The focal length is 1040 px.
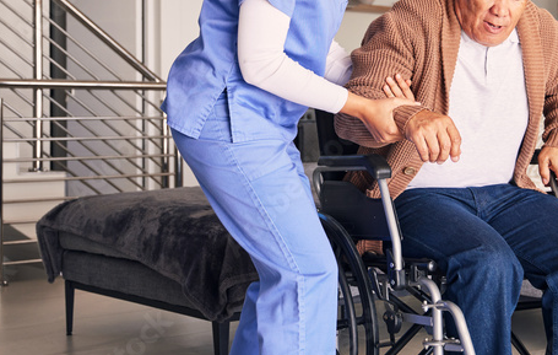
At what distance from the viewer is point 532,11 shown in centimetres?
233

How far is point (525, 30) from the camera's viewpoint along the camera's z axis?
226 cm

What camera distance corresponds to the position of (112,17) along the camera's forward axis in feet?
24.4

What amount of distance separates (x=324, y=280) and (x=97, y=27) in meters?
3.68

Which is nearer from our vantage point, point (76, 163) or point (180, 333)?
point (180, 333)

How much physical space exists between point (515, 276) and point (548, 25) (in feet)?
2.14

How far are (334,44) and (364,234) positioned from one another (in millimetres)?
415

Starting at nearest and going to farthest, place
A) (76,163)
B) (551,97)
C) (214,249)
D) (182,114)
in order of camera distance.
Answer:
1. (182,114)
2. (551,97)
3. (214,249)
4. (76,163)

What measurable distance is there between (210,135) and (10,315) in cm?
262

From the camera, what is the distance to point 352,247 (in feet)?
6.97

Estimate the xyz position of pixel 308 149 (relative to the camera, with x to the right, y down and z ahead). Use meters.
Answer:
(0.15, -0.14, 5.32)

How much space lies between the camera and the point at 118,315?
424 centimetres

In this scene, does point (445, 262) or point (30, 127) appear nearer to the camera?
point (445, 262)

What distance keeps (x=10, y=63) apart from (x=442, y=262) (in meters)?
4.59

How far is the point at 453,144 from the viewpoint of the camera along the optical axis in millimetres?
1810

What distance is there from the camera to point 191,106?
1.91 meters

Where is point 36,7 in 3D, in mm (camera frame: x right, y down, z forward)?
(-1235, -870, 5514)

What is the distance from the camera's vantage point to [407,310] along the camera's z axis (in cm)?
209

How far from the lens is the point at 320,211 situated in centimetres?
229

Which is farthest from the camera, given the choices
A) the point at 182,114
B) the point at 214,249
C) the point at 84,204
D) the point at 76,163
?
the point at 76,163

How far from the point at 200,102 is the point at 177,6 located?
5.53 m

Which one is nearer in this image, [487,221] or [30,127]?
[487,221]

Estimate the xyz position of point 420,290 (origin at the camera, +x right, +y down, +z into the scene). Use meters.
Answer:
(0.28, 0.22, 2.03)
